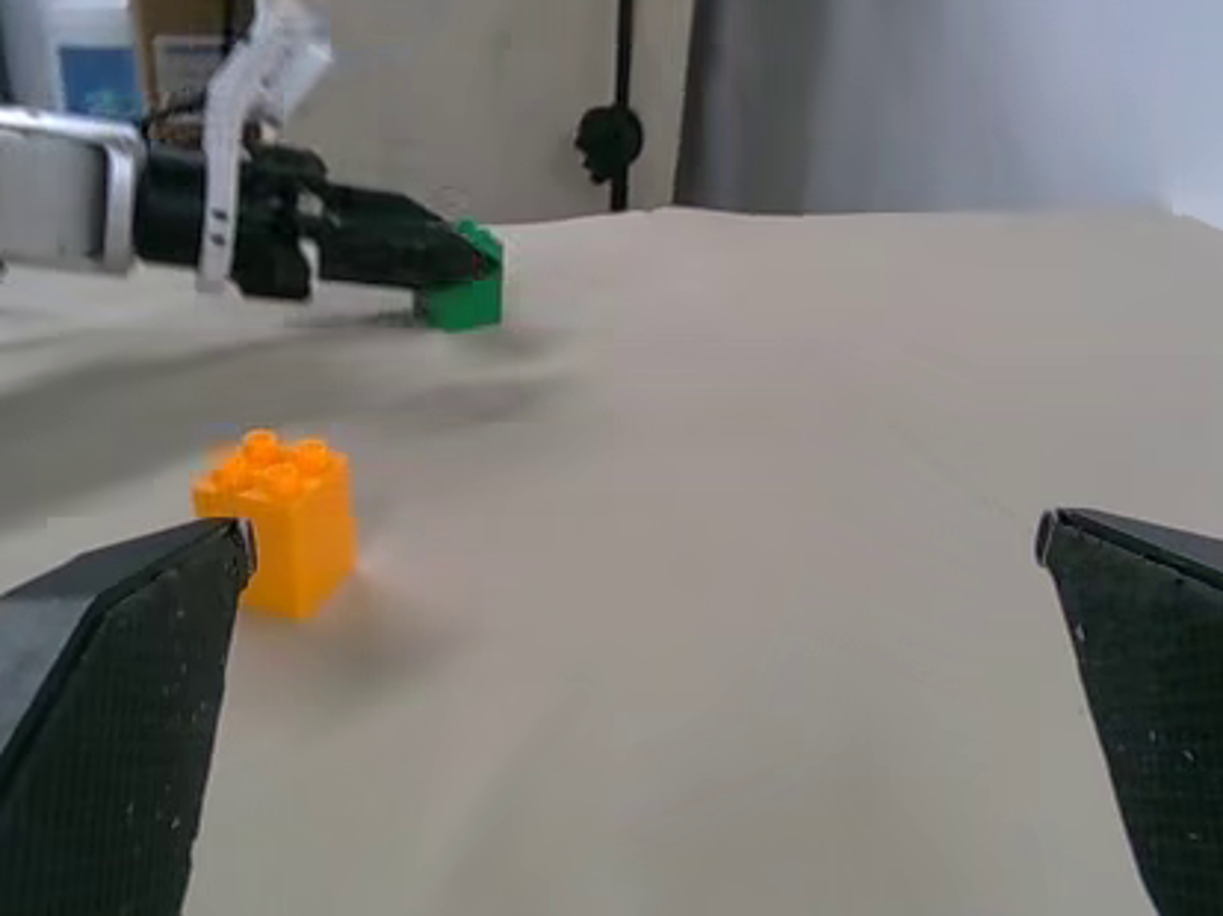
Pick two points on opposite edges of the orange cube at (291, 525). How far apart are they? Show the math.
True span ≈ 5.3 cm
Opposite edges: (245, 435), (328, 595)
Span in pixels = sqrt((328 - 245)^2 + (595 - 435)^2) = 180 px
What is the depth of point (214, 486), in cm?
31.2
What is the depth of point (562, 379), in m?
0.49
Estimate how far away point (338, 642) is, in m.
0.33
